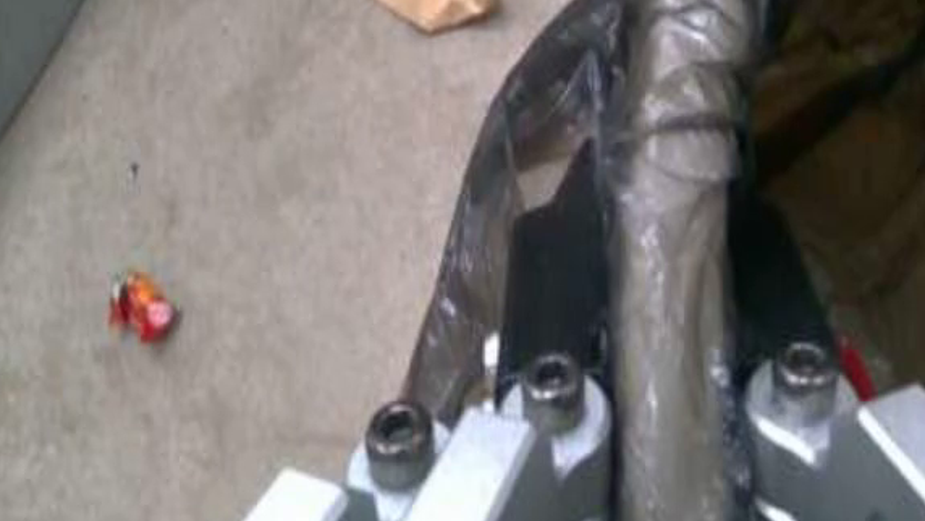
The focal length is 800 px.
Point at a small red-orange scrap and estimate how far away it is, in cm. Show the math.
Pixel: (143, 304)
Edge pixels: (111, 293), (174, 324)
Size in pixels = √((174 − 111)² + (324 − 293)²) = 70 px
True size ≈ 5.8 cm
Distance from the camera = focal length × true size ÷ size in pixels = 800 × 5.8 ÷ 70 = 66.3 cm
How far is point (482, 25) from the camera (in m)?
0.795
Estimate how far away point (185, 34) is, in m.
0.806
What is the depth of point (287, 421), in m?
0.602
